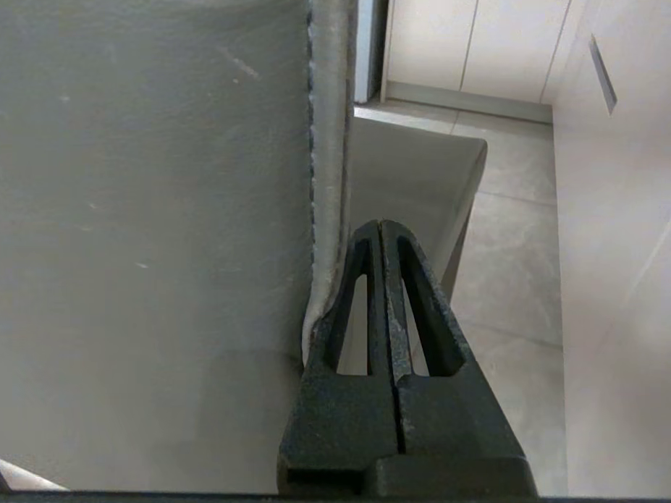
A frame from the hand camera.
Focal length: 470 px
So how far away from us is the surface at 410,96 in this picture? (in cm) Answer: I'd say 204.0 cm.
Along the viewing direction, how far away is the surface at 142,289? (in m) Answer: Somewhere near 0.124 m.
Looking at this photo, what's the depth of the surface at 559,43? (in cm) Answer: Looks like 173.3 cm.
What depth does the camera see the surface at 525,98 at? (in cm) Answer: About 188.6 cm.
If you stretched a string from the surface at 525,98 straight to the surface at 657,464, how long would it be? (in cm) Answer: It comes to 166.0 cm.
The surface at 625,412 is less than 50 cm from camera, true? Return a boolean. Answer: False
